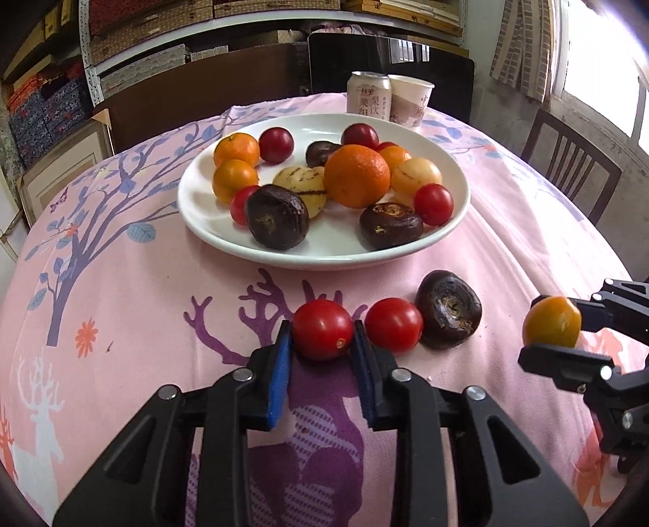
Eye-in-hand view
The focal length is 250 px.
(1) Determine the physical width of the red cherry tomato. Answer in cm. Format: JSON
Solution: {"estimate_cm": 2.8}
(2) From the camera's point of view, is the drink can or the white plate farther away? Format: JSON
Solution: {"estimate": "drink can"}
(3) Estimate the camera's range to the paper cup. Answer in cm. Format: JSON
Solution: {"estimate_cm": 28.7}
